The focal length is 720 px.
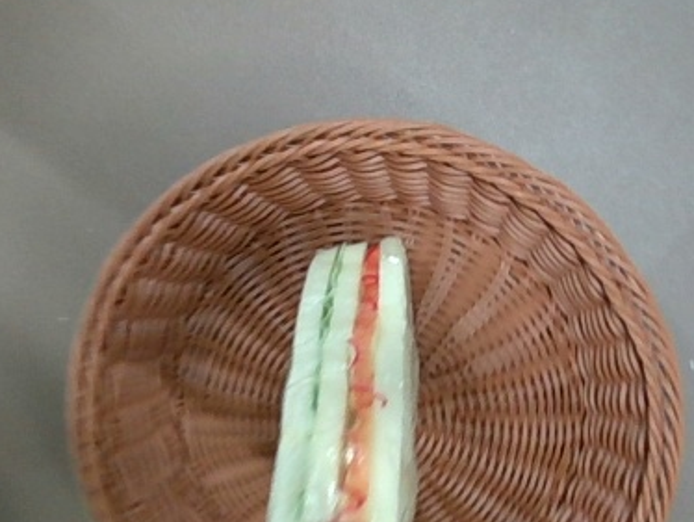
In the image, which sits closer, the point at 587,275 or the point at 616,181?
the point at 587,275

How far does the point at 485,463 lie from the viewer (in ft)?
1.216

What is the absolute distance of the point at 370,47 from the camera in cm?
37.4

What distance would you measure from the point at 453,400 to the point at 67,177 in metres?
0.240

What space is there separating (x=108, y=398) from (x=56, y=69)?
176 mm

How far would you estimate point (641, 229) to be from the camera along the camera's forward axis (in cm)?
36.2

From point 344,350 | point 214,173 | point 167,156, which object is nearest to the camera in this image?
point 344,350

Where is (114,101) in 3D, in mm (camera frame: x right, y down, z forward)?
(-122, -84, 397)

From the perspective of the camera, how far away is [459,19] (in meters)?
0.366

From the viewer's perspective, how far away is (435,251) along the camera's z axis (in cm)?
36.2

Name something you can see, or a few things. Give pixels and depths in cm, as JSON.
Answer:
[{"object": "sandwich", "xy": [344, 417], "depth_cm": 28.9}, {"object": "basket", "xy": [565, 417], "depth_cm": 36.4}]

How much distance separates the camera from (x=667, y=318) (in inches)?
14.32

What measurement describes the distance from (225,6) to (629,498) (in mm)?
317

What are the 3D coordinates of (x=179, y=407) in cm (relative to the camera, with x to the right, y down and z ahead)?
(-9.1, 8.0, 39.5)

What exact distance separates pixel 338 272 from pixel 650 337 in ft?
0.477

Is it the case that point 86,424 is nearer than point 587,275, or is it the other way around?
point 587,275

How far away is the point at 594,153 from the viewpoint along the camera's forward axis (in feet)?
1.186

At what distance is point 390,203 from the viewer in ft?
1.206
